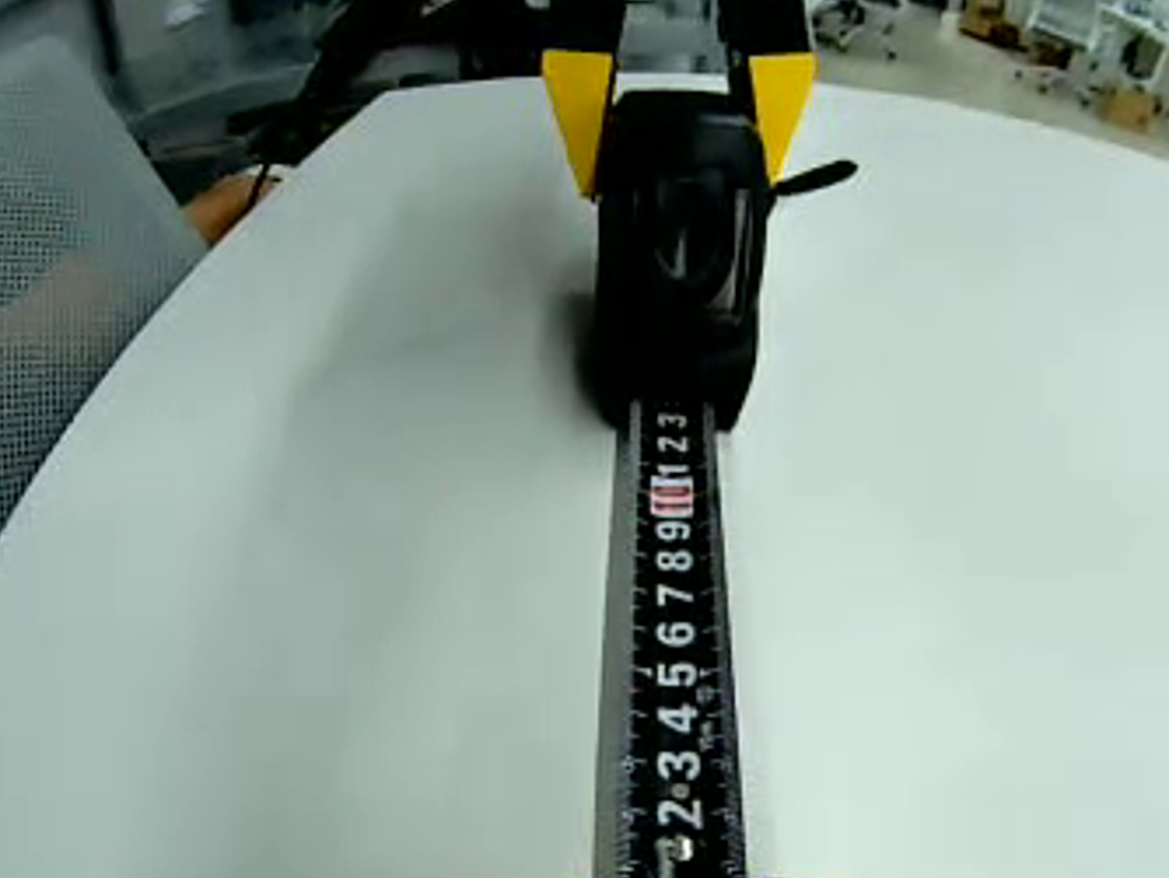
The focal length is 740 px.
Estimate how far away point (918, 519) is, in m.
0.20
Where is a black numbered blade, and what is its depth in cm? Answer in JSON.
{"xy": [684, 865], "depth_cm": 12.3}
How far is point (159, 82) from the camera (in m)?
0.90
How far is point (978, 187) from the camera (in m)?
0.38
